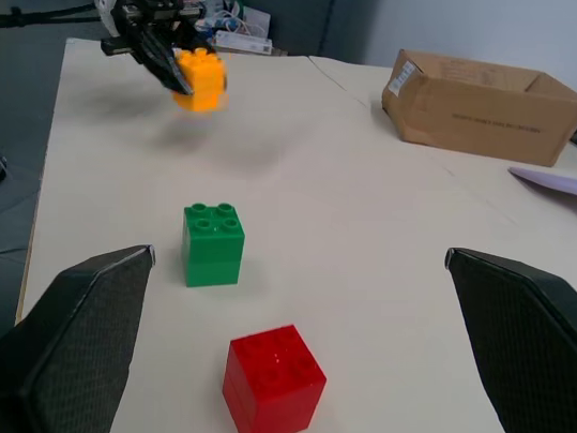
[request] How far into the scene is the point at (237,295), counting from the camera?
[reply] 25 cm.
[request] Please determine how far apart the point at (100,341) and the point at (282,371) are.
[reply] 11 cm.
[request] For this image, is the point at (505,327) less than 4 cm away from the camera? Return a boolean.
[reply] False
